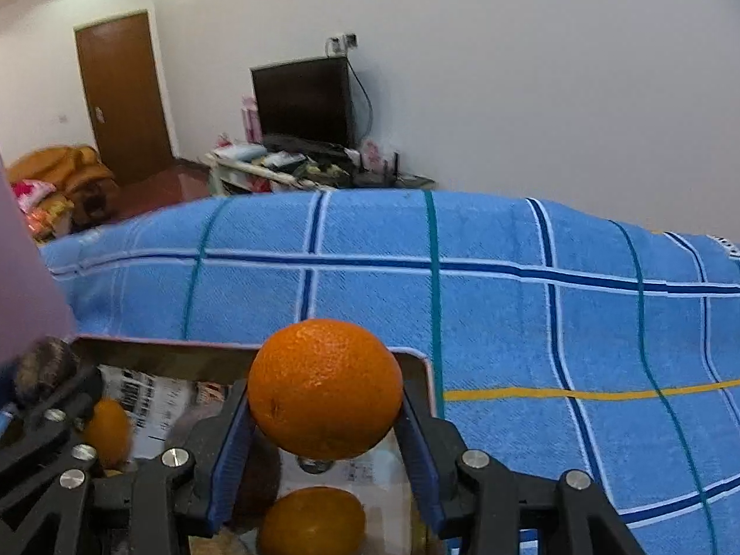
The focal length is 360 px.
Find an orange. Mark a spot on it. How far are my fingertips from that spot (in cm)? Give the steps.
Where the fingertips would meet: at (325, 395), depth ≈ 12.9 cm
Orange: at (325, 385), depth ≈ 9.4 cm
Ahead = object depth − fingertip depth = 9.4 − 12.9 = -3.5 cm
Right of the fingertips ≈ 0.0 cm
Down from the fingertips ≈ -1.3 cm
Distance = √(ahead² + right² + down²) = √((-3.5)² + 0.0² + (-1.3)²) = 3.7 cm
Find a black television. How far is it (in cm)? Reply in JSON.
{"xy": [302, 99], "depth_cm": 160.4}
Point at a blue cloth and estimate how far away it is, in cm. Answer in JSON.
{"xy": [533, 311], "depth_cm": 19.4}
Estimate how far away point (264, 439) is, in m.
0.125
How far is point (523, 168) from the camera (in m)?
1.075
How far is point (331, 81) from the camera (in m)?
1.412
